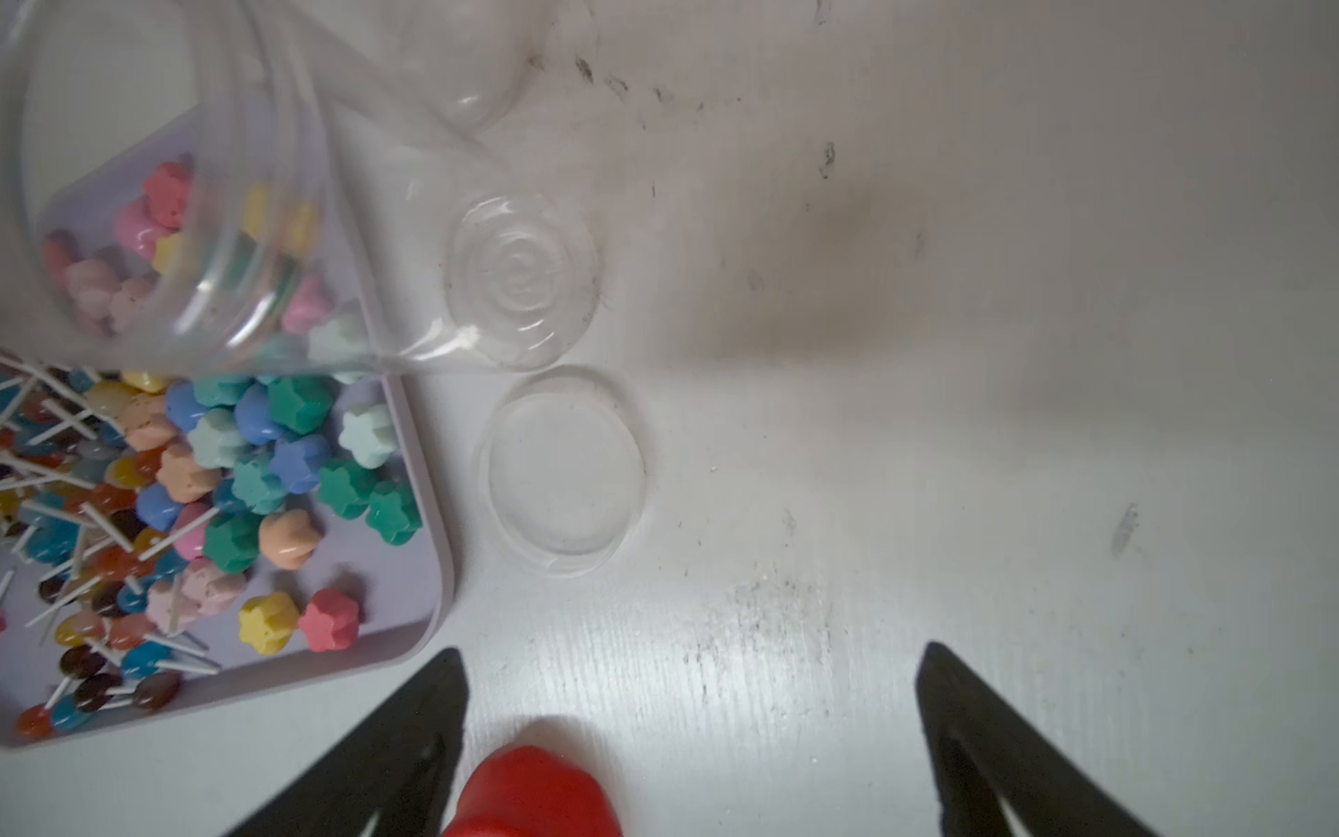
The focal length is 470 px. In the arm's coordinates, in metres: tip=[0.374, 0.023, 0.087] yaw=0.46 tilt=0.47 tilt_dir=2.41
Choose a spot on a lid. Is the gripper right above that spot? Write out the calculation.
Lid: at (560, 466)
Spot straight below the gripper: (722, 551)
Error right in the image ≈ -0.064 m
Error up in the image ≈ 0.027 m
Image right, in the arm's axes = (cos(yaw), sin(yaw)) = (cos(0.46), sin(0.46)) = (0.896, 0.444)
Image up, in the arm's axes = (-sin(yaw), cos(yaw)) = (-0.444, 0.896)
Move = error right * image right + error up * image up = -0.064 * (0.896, 0.444) + 0.027 * (-0.444, 0.896) = (-0.069, -0.004) m
New position = tip + move = (0.374, 0.023) + (-0.069, -0.004) = (0.305, 0.019) m
Length of the move = sqrt((-0.069)^2 + (-0.004)^2) = 0.069 m
Lined up (within 0.02 m)? 0.069 >= 0.02, so no
